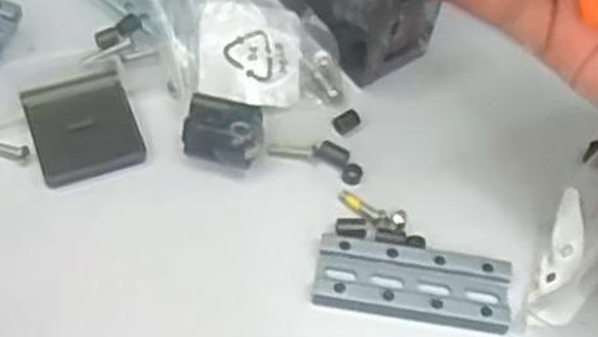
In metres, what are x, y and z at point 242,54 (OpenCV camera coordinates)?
(-0.021, -0.043, 0.337)

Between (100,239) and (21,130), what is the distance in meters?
0.053

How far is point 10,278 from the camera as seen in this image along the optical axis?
293mm

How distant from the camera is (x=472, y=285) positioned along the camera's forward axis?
1.000 feet

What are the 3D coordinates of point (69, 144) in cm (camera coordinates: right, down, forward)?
(-8.4, -0.9, 32.1)

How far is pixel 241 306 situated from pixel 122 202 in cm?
5.8

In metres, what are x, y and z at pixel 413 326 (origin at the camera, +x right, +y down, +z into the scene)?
(0.038, 0.052, 0.297)

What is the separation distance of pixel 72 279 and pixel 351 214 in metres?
0.100

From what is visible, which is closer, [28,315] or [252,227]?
[28,315]

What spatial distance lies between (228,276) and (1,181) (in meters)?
0.089

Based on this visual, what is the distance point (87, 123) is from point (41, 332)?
0.083 meters

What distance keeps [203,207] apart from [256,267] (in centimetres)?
3.0

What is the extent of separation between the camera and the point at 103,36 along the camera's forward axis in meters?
0.341

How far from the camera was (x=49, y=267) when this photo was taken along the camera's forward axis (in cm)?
29.7

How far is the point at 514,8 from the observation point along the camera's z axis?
254mm

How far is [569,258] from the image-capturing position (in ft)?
0.973

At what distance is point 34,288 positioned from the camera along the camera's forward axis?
29.2 cm

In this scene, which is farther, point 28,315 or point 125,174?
point 125,174

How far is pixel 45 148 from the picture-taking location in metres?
0.319

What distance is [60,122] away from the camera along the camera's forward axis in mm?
324
